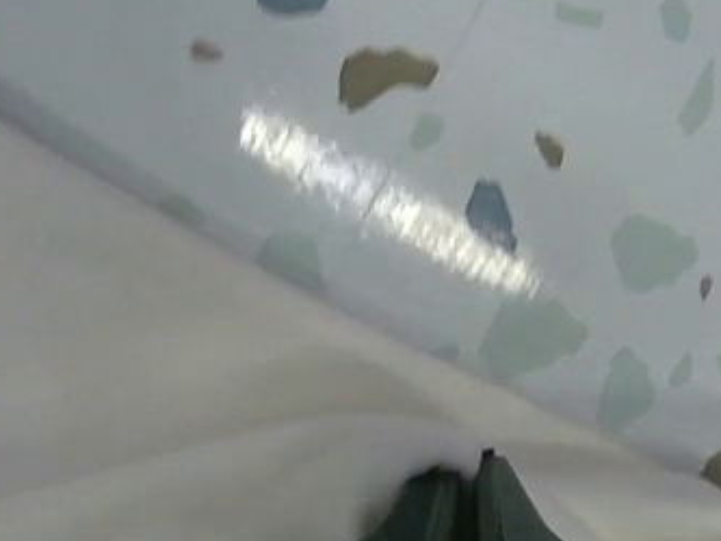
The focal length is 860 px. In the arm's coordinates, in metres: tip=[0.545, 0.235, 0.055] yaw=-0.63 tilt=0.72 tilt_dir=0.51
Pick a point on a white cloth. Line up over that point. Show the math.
White cloth: pixel (24, 317)
Where the gripper would land: (419, 430)
Gap right in the image ≈ -0.070 m
Gap up in the image ≈ 0.028 m
Image right, in the arm's axes = (cos(yaw), sin(yaw)) = (cos(-0.63), sin(-0.63)) = (0.808, -0.589)
Image up, in the arm's axes = (-sin(yaw), cos(yaw)) = (0.589, 0.808)
Move = gap right × image right + gap up × image up = -0.070 × (0.808, -0.589) + 0.028 × (0.589, 0.808) = (-0.040, 0.064) m
Target = tip + move = (0.545, 0.235) + (-0.040, 0.064) = (0.505, 0.299) m
Distance to move = √((-0.040)² + 0.064²) = 0.075 m
Already lined up (within 0.02 m)? 0.075 ≥ 0.02, so no
